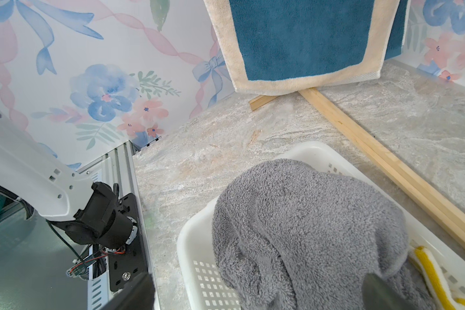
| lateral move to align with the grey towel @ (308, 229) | right: 1.6 in |
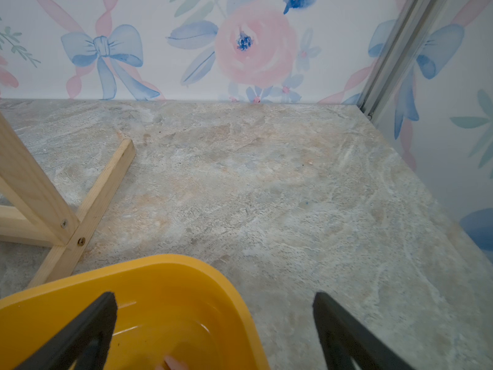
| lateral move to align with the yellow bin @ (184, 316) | left: 1.0 in |
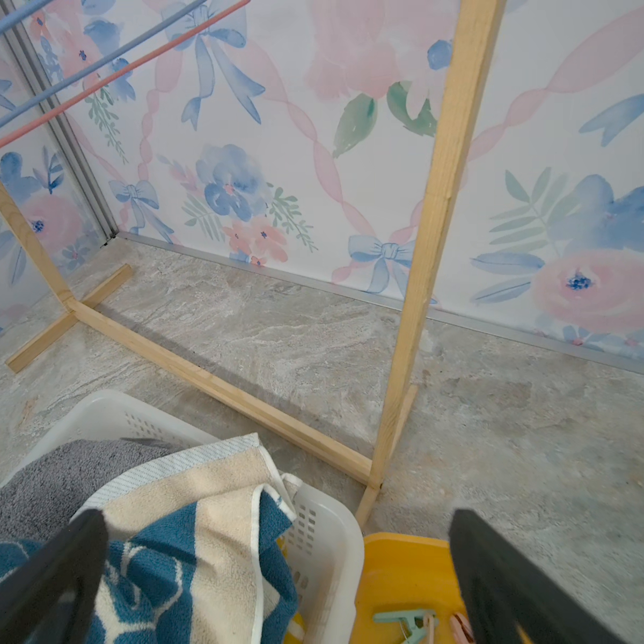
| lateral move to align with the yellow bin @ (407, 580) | right: 4.9 in |
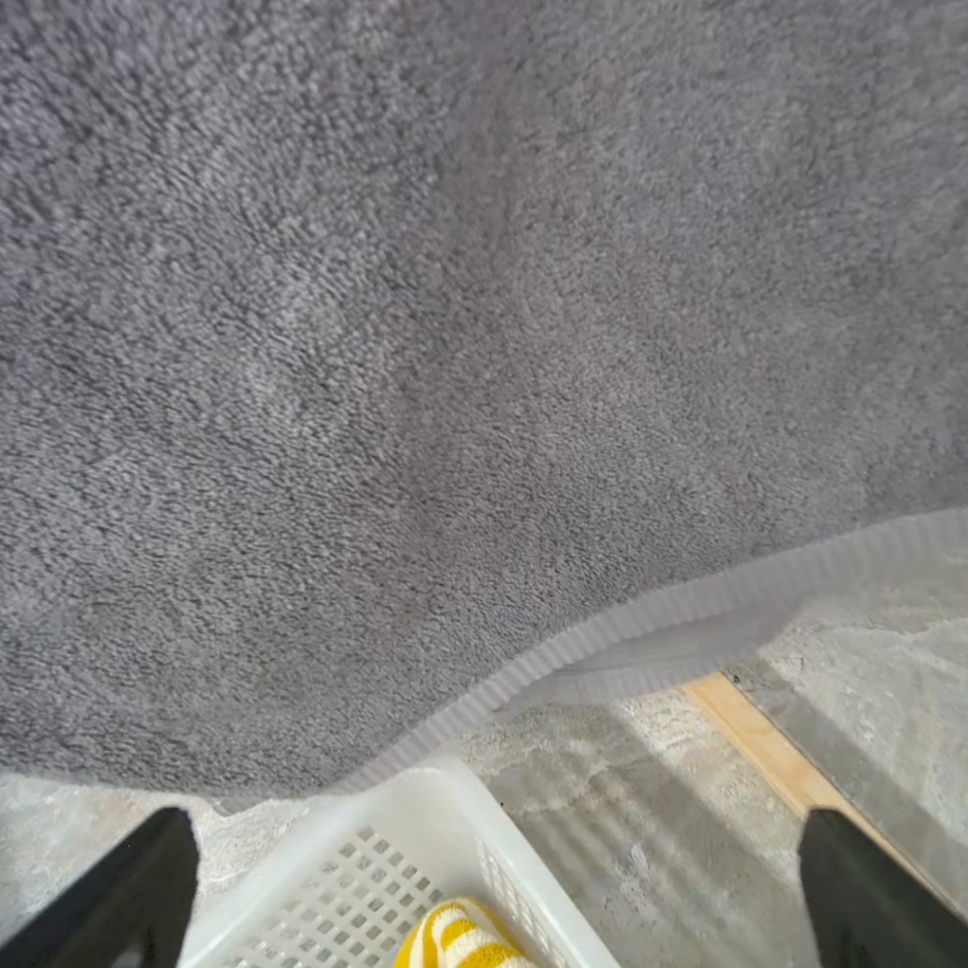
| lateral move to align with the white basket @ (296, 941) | left: 3.8 in |
